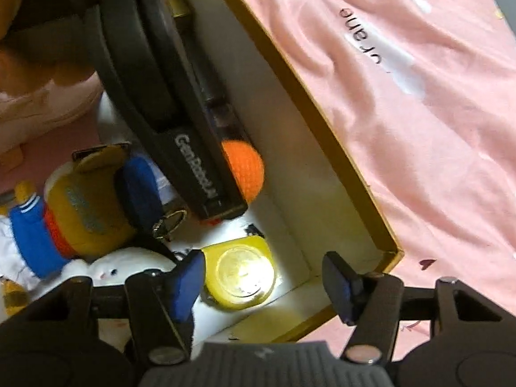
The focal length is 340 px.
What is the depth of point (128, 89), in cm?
8.5
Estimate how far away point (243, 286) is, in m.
0.222
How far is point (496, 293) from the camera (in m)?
0.295
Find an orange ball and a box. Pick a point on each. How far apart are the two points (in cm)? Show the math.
Orange ball: pixel (245, 161), depth: about 19.3 cm
Box: pixel (315, 205), depth: about 21.1 cm
Offset across the image: about 5.1 cm
Depth offset = 21.1 - 19.3 = 1.8 cm
Distance = sqrt(offset across the image^2 + depth offset^2) = sqrt(5.1^2 + 1.8^2) = 5.4 cm
